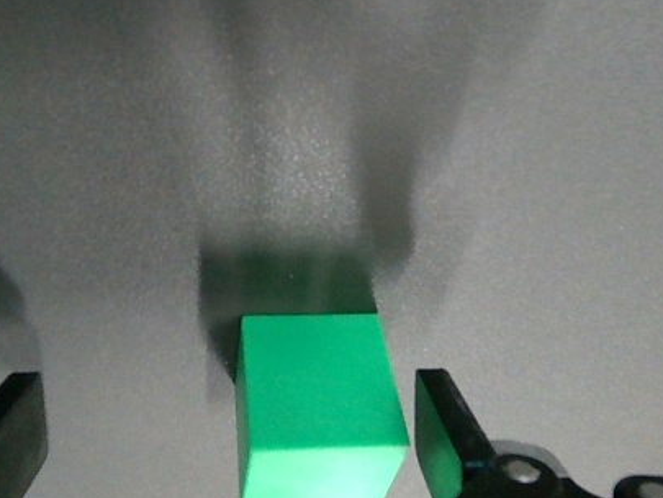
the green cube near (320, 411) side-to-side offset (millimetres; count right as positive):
+21
